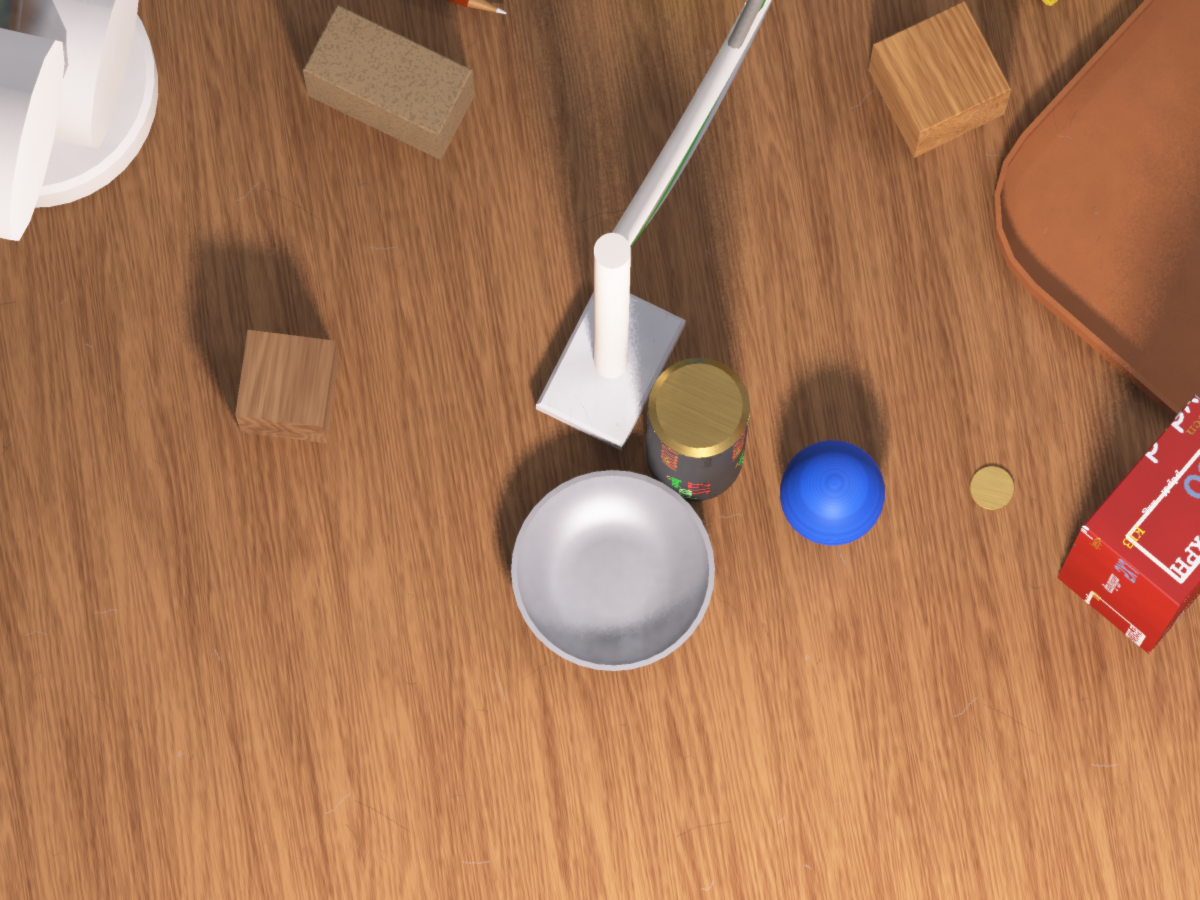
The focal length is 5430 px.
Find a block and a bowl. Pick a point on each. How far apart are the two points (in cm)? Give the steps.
Block: pixel (939, 78), depth ≈ 293.5 cm
Bowl: pixel (613, 570), depth ≈ 293.6 cm
Offset across the image ≈ 31.9 cm
Depth offset = 293.6 − 293.5 = 0.1 cm
Total distance = √(offset across the image² + depth offset²) = √(31.9² + 0.1²) = 31.9 cm
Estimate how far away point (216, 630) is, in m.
2.93
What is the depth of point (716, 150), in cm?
298.5
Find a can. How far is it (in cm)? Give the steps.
Pixel: (697, 428)
Edge pixels: (647, 426), (746, 433)
Span in pixels = √((746 − 647)² + (433 − 426)²) = 99 px
Real span ≈ 5.1 cm
Depth = focal length × real span / span in pixels = 5430 × 5.1 / 99 = 279.7 cm
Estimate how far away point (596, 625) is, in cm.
293.0
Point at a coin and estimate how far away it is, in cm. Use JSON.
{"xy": [992, 488], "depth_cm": 294.6}
